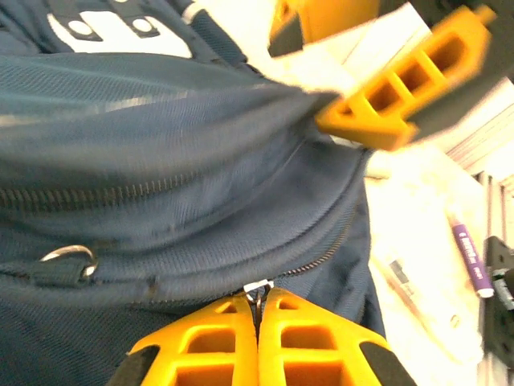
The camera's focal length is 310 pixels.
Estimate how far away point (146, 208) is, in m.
0.084
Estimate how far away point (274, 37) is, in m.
0.141
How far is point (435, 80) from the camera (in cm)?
10.5
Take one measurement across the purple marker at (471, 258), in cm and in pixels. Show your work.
Physical size ≈ 13.7 cm
Edges: (448, 206), (488, 297)
Size in the image = √((488 − 448)² + (297 − 206)²) = 99 px
